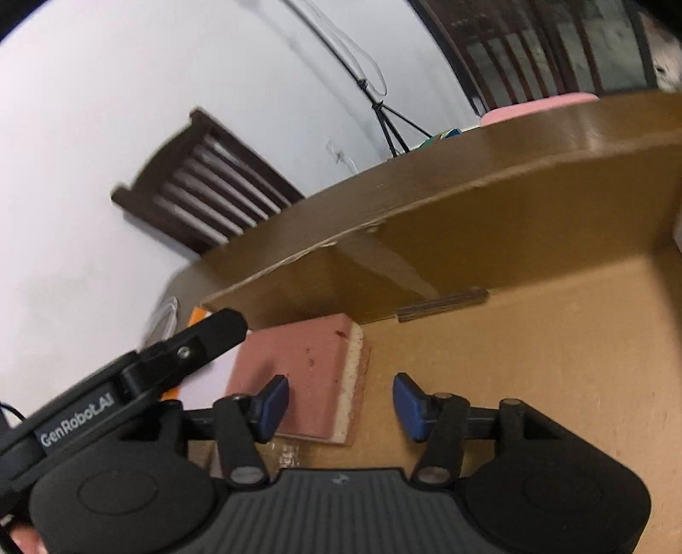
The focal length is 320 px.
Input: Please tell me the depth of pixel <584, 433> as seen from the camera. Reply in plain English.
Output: Estimated at 0.099m.
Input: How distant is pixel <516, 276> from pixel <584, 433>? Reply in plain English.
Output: They're about 0.089m apart.
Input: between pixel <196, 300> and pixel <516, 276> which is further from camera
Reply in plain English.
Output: Pixel <196, 300> is farther.
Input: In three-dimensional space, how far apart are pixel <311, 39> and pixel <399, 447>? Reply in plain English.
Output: I'd say 1.636m.
